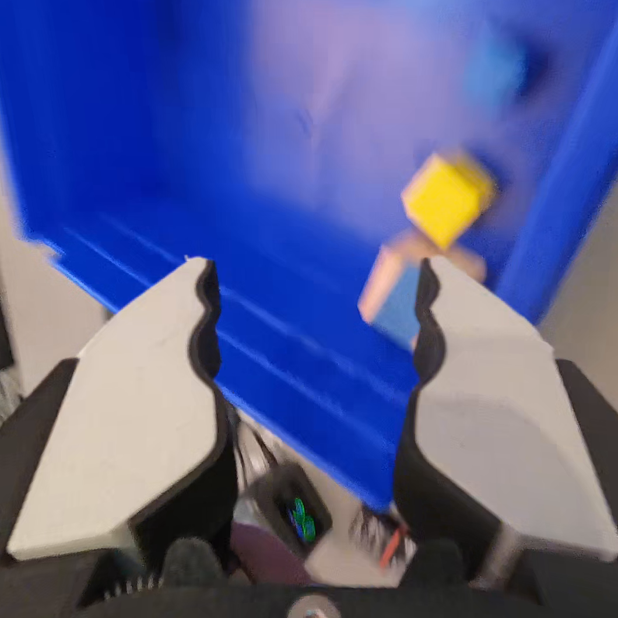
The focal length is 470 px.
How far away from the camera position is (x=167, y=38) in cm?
29.3

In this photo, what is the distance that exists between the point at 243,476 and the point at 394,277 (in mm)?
324

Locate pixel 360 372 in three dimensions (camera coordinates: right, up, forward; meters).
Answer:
(0.026, -0.031, 0.234)

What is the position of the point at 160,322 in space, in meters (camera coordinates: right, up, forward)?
(-0.031, -0.003, 0.100)

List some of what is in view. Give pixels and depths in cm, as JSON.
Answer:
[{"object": "blue plastic bin", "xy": [151, 13], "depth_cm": 29.2}, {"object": "yellow cube", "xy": [448, 194], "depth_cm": 19.4}]

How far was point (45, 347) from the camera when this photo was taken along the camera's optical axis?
2.332ft

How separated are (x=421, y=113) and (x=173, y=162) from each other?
195 mm

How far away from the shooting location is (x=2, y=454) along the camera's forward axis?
73 millimetres

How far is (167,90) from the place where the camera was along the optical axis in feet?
1.02

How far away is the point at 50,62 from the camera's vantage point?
26.8cm

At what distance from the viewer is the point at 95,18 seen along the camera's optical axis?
273 mm

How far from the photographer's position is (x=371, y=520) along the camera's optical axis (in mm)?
373

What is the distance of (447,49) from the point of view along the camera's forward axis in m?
0.20
